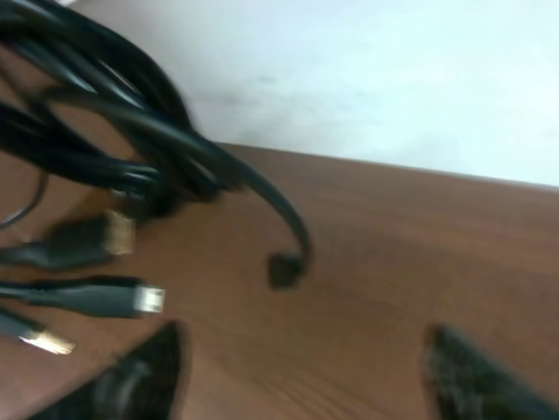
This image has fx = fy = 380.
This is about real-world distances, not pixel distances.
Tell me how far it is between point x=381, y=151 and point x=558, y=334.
14.9 inches
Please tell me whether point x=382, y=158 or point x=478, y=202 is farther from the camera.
point x=382, y=158
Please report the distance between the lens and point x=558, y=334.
15.4 inches
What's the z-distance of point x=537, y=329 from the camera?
15.8 inches
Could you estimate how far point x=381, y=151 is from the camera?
25.9 inches
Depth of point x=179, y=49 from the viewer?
30.4 inches
